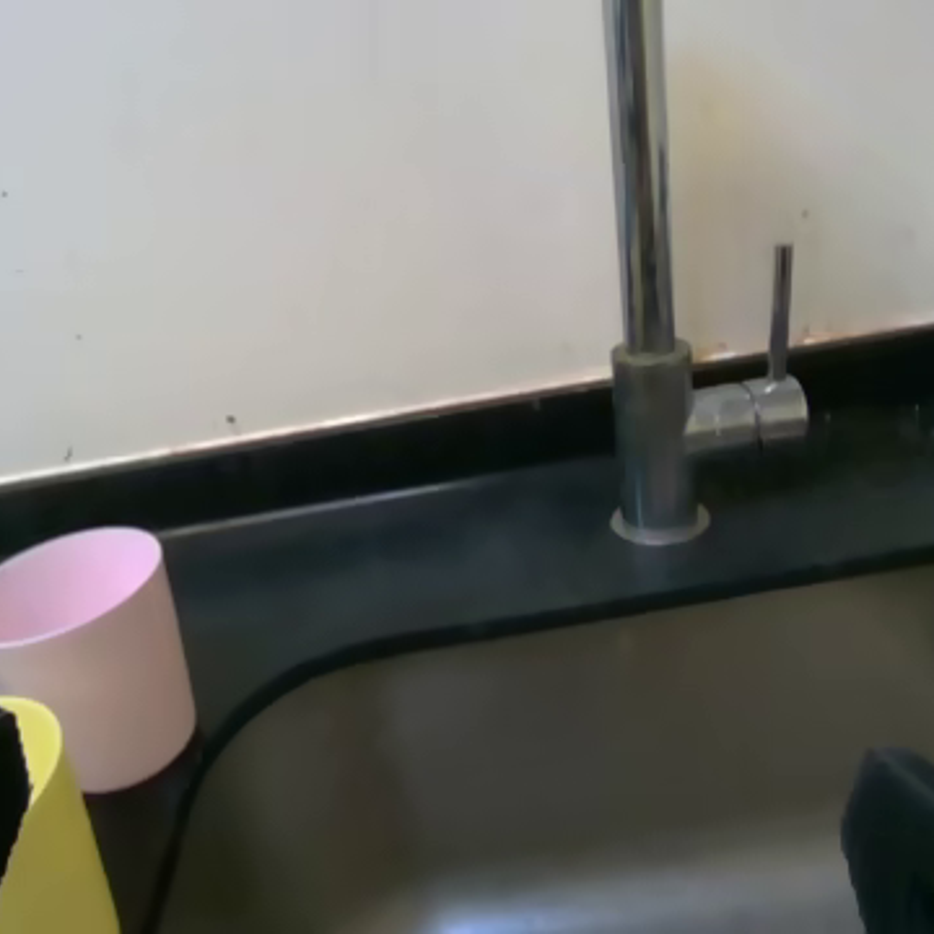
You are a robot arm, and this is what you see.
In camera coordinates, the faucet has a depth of 0.42 m.
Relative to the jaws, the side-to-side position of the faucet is 0.14 m right.
